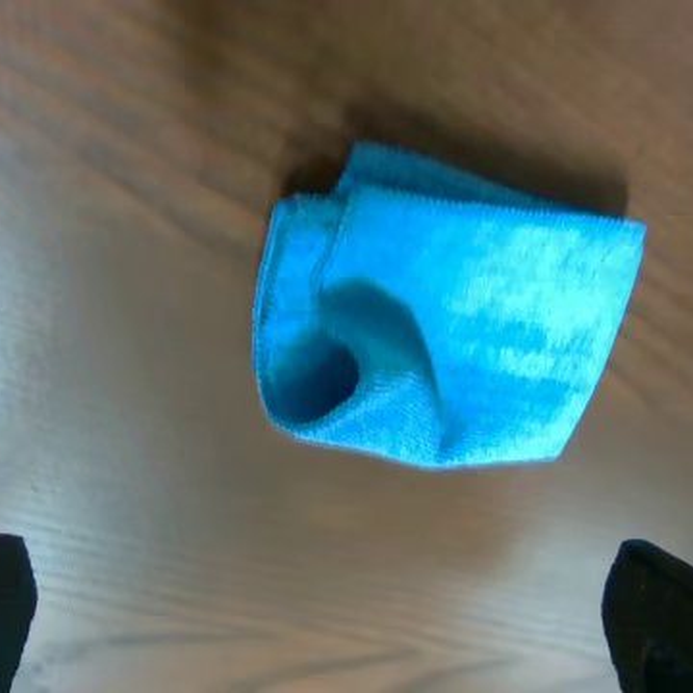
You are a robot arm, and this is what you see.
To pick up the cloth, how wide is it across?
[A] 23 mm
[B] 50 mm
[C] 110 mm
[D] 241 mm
C
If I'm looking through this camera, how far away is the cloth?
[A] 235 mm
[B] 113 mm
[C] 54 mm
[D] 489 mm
A
